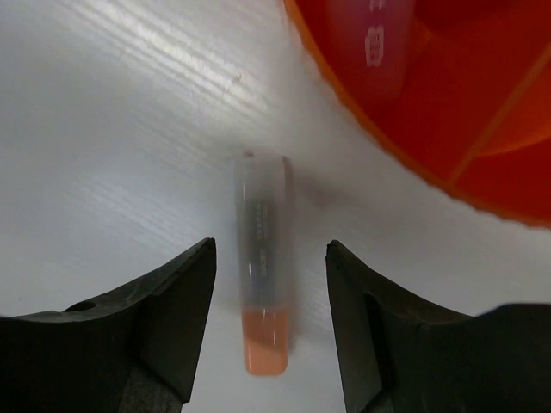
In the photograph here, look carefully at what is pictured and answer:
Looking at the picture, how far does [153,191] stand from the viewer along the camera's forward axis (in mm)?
164

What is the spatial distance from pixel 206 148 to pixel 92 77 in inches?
2.27

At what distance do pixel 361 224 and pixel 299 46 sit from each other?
0.087 meters

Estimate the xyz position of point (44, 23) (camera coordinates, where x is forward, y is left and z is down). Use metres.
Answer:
(0.141, 0.100, -0.076)

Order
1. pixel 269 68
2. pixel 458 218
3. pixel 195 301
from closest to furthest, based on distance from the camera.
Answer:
pixel 195 301 → pixel 269 68 → pixel 458 218

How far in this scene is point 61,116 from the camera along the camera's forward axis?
0.502 ft

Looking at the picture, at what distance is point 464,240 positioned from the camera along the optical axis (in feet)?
0.559

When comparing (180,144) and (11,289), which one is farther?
(11,289)

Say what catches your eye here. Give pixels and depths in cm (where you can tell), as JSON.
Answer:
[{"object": "tub", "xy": [448, 112]}, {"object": "orange-capped marker", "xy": [263, 267], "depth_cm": 16.6}]

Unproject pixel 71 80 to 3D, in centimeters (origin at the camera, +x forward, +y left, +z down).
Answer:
(14.8, 9.4, -5.5)

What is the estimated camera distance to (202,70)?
14.6 centimetres

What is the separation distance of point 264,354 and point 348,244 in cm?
7.2

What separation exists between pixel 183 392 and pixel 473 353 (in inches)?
3.62

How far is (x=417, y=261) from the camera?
0.175 meters

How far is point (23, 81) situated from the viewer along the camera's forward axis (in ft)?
0.486

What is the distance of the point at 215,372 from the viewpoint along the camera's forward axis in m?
0.201

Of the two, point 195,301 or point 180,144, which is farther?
point 180,144

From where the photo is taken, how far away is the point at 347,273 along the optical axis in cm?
10.3
